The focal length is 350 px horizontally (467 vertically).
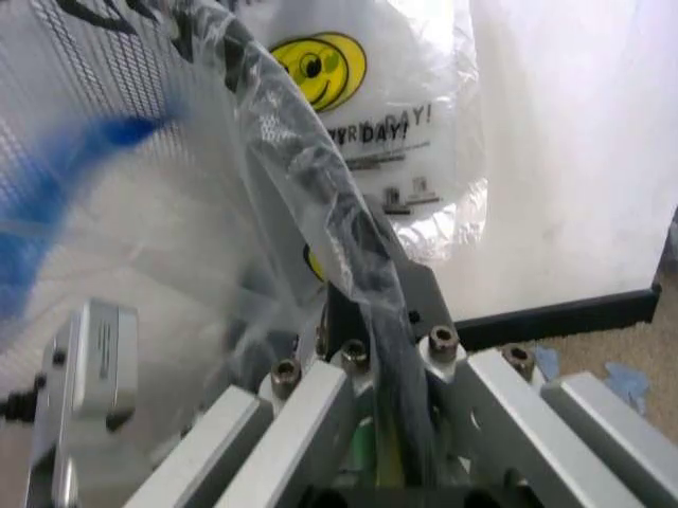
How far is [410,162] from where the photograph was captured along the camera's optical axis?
0.38 metres

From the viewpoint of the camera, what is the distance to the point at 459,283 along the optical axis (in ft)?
1.74

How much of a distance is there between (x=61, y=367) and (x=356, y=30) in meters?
0.31

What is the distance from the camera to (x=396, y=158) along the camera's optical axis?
1.262 ft

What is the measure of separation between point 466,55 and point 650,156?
320 millimetres

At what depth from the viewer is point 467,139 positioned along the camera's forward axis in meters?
0.36

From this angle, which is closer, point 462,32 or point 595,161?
point 462,32

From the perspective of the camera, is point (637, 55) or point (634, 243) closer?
point (637, 55)

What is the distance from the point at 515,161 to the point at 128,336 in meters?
0.46

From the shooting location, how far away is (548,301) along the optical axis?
55.3cm

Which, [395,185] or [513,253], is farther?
[513,253]

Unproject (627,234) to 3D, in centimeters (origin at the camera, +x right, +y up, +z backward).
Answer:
(43.0, 2.5, -50.6)

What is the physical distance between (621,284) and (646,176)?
14.2 centimetres

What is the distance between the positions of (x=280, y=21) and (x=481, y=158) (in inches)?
9.19

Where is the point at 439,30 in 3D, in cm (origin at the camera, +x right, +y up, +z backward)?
(9.6, 16.3, -32.6)

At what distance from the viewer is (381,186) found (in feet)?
1.33

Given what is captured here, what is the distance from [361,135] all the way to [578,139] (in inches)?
11.52

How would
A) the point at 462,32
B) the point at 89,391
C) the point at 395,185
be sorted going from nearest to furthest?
the point at 89,391 < the point at 462,32 < the point at 395,185

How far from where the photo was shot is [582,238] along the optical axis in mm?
505

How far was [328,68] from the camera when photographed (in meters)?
0.36

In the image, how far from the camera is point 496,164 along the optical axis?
1.484 feet

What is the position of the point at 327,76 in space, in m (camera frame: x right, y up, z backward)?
(-0.012, 0.143, -0.362)

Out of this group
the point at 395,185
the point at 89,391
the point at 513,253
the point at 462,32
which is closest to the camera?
the point at 89,391
